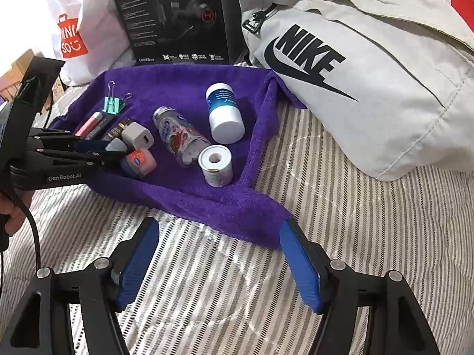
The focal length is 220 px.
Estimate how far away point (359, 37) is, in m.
0.136
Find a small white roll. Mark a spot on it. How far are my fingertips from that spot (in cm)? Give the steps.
Where the fingertips would meet: pixel (221, 224), depth ≈ 12.9 cm
Small white roll: pixel (214, 160), depth ≈ 20.3 cm
Forward = object depth − fingertip depth = 20.3 − 12.9 = 7.4 cm
Right of the fingertips ≈ -0.6 cm
Down from the fingertips ≈ -4.2 cm
Total distance = √(forward² + right² + down²) = √(7.4² + (-0.6)² + (-4.2)²) = 8.5 cm
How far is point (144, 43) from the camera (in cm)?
35.7
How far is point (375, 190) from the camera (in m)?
0.186
